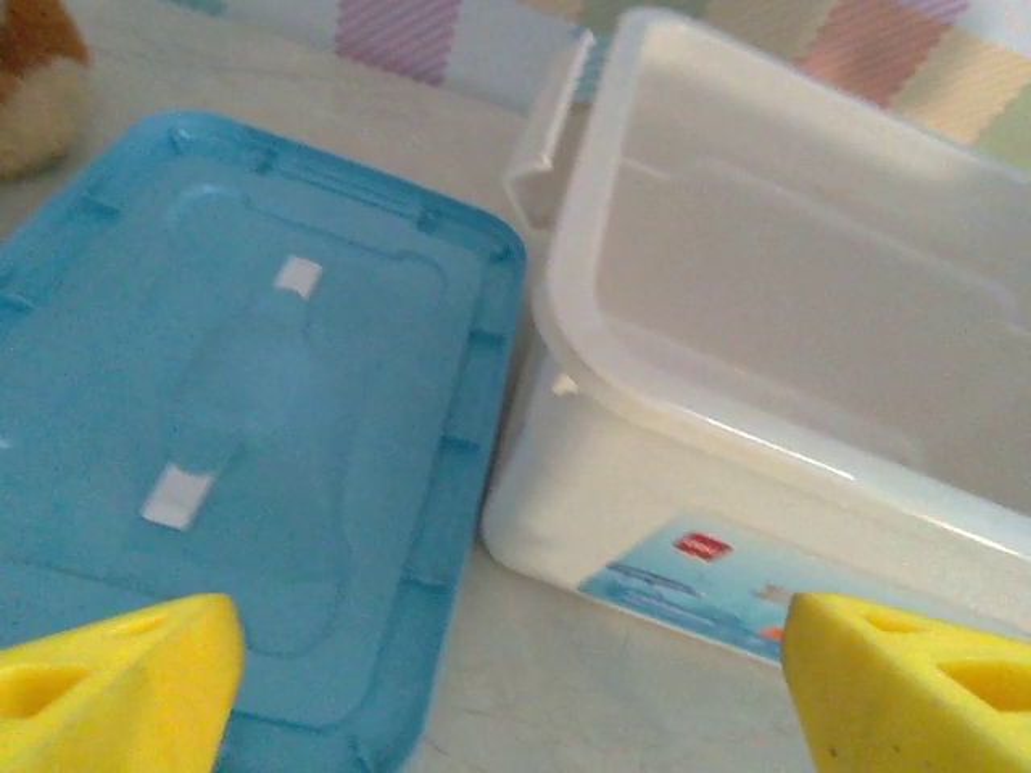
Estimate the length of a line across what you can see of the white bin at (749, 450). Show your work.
Actual size ≈ 26.7 cm
Edges: (751, 653), (793, 70)
Apparent size = √((793 - 751)² + (653 - 70)²) = 585 px
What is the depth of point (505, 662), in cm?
27.0
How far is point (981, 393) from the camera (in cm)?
38.3
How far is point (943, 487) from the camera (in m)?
0.16
